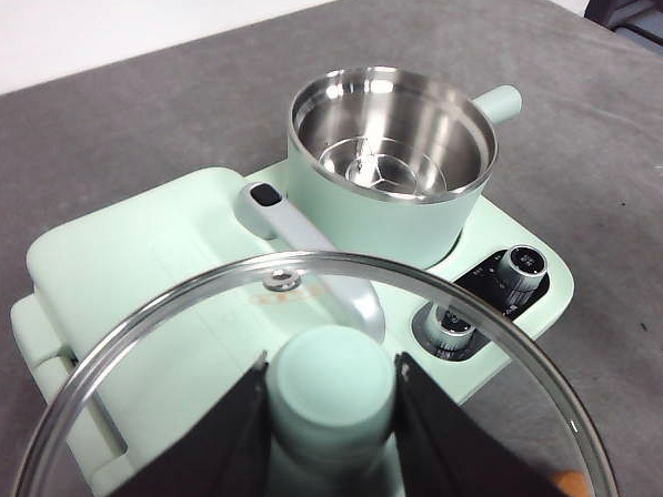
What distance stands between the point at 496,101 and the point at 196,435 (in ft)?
1.431

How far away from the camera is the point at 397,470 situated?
113mm

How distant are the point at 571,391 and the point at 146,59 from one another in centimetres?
65.0

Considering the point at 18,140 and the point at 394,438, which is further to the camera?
the point at 18,140

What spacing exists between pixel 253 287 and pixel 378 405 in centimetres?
23.8

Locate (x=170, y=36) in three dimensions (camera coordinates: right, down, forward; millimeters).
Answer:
(-212, -281, 672)

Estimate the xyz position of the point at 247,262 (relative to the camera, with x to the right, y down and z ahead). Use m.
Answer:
(-0.030, 0.005, 0.180)

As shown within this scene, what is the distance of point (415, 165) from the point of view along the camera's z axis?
43.7cm

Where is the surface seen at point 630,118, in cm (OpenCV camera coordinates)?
(39.9, -17.5, 67.9)

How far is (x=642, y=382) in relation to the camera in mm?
420

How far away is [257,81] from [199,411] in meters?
0.474

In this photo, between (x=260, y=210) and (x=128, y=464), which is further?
(x=260, y=210)

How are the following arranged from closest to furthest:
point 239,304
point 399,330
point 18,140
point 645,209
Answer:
point 239,304 < point 399,330 < point 18,140 < point 645,209

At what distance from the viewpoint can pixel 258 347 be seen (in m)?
0.306

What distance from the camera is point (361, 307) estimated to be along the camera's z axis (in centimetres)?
29.0

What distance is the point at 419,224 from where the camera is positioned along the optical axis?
0.347m

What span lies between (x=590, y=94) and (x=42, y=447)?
0.768 metres

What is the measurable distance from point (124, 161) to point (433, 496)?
20.15 inches

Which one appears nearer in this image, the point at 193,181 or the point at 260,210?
the point at 260,210

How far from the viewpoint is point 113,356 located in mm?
152

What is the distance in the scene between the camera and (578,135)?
25.18 inches

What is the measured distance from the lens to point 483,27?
2.640ft

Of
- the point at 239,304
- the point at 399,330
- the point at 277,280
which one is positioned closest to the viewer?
the point at 277,280
